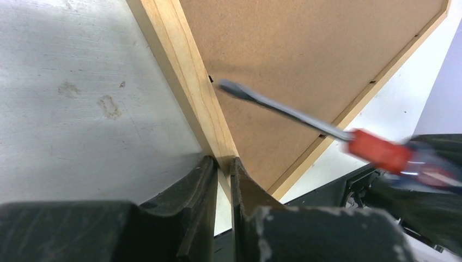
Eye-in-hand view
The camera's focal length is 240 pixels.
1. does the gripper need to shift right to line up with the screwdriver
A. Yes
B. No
A. Yes
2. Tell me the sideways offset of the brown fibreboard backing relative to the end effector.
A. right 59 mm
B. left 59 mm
A. right 59 mm
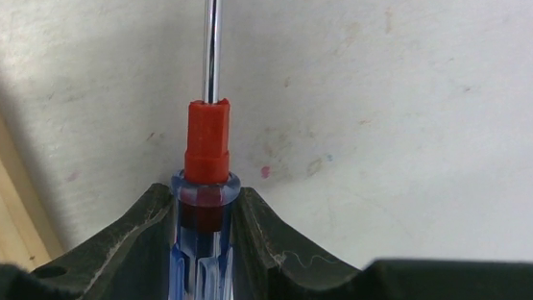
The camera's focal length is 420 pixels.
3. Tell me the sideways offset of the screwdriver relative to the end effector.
Right 2 mm.
